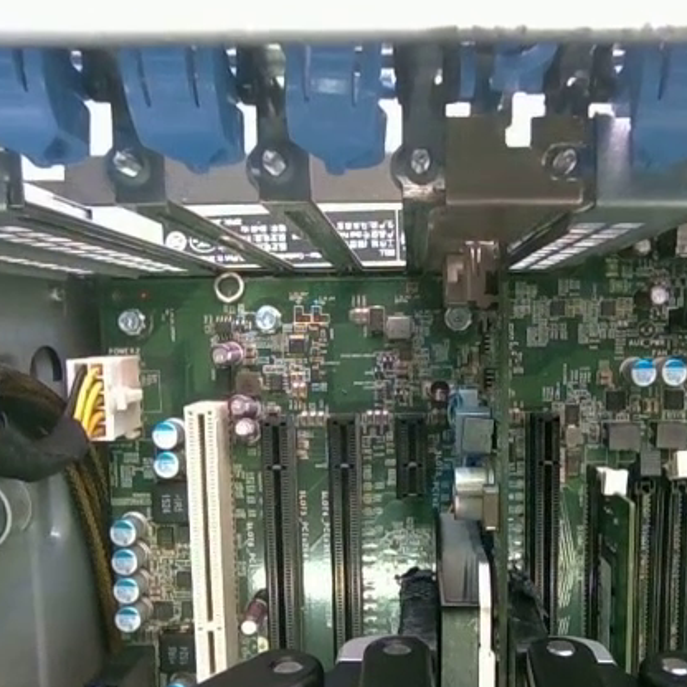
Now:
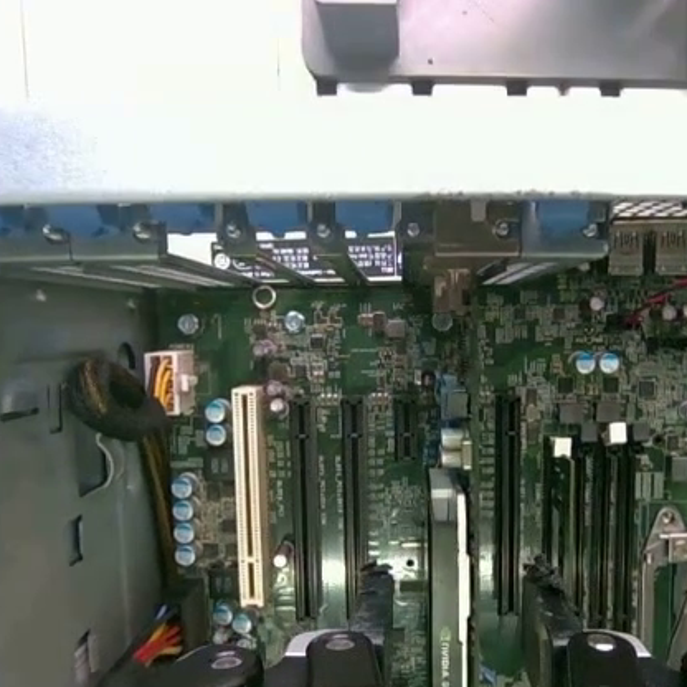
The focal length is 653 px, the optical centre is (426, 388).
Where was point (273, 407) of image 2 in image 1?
[239, 428]
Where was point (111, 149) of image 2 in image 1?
out of view
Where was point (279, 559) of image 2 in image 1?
[248, 624]
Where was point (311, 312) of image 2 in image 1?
[289, 307]
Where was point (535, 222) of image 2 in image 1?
[620, 150]
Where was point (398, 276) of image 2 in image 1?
[402, 260]
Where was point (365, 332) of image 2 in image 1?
[359, 332]
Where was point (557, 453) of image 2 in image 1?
[608, 489]
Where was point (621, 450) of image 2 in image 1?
out of view
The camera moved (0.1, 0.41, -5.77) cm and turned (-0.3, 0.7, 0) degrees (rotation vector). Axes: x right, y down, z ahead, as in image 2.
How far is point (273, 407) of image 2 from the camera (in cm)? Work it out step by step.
Match in image 1: (239, 428)
Lens distortion: small
Corrected for the turn = (239, 428) rotated by (0.3, -0.7, 0) degrees = (230, 425)
Shift in x = 230 - 273 = -43 px
Pixels from centre = 230 - 426 = -196 px
Depth = (focal length × move right - pixels from centre × move ahead) / shift = (653 × 0.1 - (-196) × (-5.77)) / (-43) = (65.3 - 1130.92) / (-43) = -1065.62 / (-43) = 24.8 cm
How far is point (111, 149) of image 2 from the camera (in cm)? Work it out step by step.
Match in image 1: out of view, so can't triangulate
Estimated depth ≈ 10.5 cm
